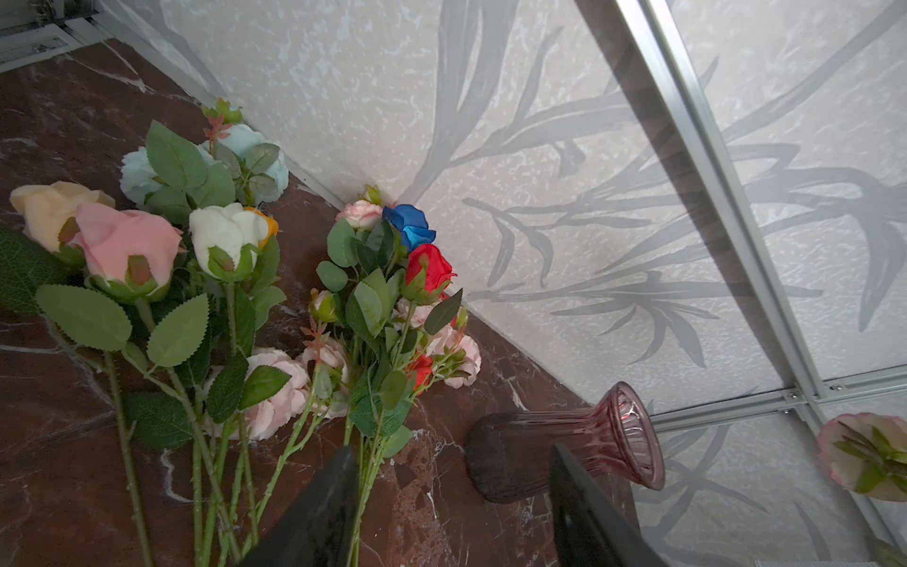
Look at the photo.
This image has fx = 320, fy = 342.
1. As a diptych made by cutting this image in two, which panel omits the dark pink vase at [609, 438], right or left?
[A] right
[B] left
B
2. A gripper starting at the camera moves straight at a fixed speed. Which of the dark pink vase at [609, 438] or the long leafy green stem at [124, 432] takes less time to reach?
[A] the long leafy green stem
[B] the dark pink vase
A
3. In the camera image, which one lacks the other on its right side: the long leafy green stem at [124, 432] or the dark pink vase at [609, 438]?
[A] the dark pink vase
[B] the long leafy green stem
A
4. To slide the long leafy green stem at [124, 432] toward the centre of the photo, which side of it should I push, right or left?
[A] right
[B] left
B
